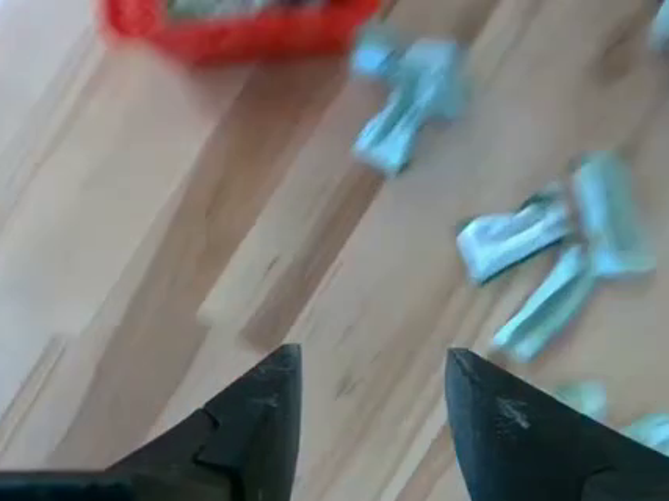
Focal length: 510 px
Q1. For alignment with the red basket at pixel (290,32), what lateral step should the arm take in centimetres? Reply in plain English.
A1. Looks like 3.1 cm to the left.

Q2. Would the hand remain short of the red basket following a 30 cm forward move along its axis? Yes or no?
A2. No.

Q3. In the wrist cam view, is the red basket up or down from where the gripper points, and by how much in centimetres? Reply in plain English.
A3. That's 8.6 cm up, gripper frame.

